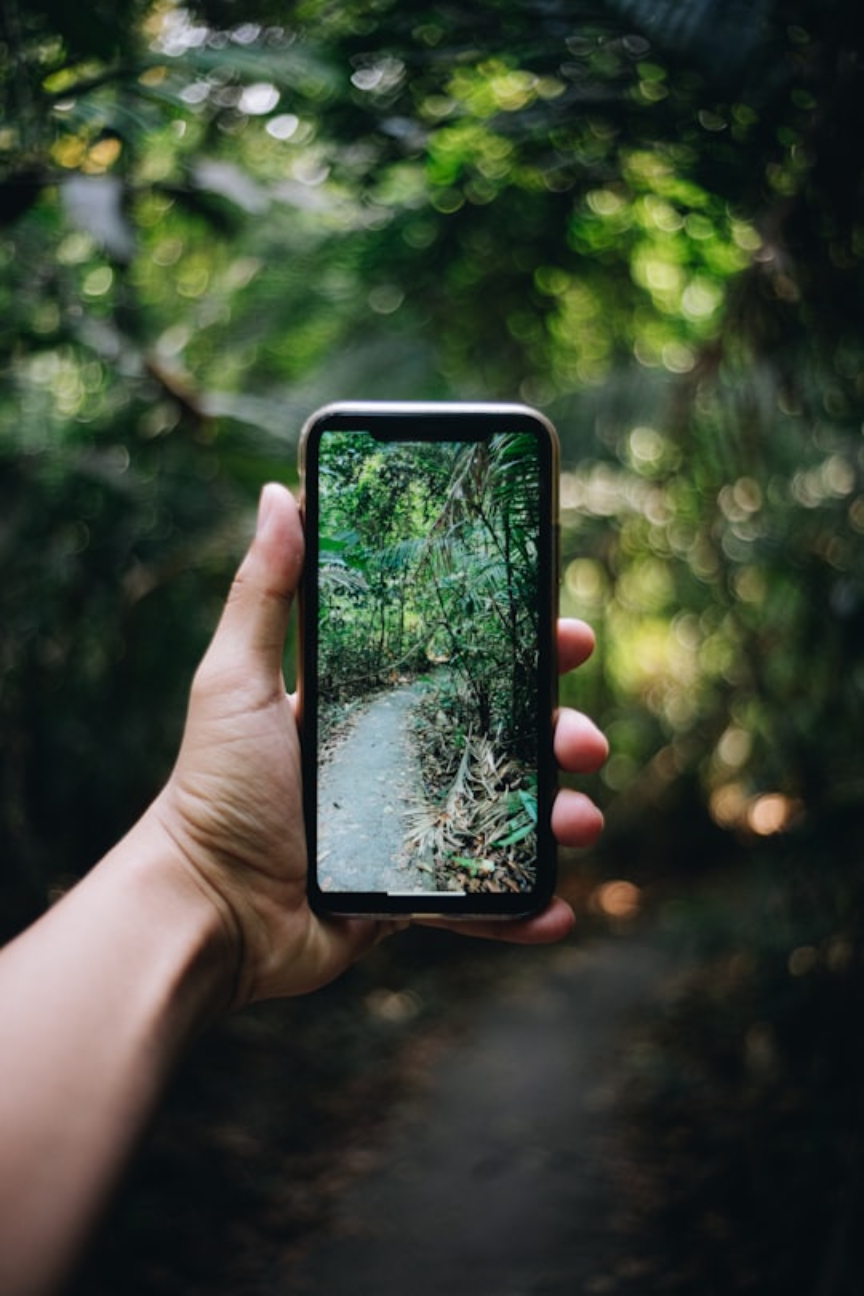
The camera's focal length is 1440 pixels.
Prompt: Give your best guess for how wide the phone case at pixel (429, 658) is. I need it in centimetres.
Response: about 7.4 cm

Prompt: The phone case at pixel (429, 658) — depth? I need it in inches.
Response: about 16.9 in

